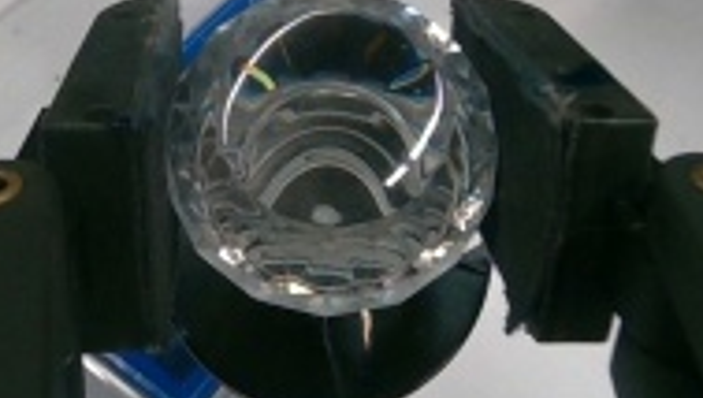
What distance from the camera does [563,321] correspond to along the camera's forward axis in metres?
0.092

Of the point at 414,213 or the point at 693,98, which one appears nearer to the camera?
the point at 414,213

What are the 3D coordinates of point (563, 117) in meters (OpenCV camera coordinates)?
(0.021, -0.008, 0.083)

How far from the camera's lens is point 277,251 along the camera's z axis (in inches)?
3.58

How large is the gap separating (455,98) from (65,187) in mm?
46

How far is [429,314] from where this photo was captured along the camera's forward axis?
0.114 m

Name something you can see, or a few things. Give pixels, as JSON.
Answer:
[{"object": "faceted clear glass stamp", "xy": [332, 146]}]

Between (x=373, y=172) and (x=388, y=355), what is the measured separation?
0.089ft

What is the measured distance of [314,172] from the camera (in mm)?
97

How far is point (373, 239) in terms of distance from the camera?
0.304 ft

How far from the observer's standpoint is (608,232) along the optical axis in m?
0.088

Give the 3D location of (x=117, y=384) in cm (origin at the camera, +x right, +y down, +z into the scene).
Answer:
(-5.9, 4.6, 20.4)

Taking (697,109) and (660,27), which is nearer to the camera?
(697,109)

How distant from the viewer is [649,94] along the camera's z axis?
0.287 meters

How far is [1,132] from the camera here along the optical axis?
0.249 m

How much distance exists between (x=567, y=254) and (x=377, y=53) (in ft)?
0.105

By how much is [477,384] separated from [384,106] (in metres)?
0.145

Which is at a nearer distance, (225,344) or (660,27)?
(225,344)
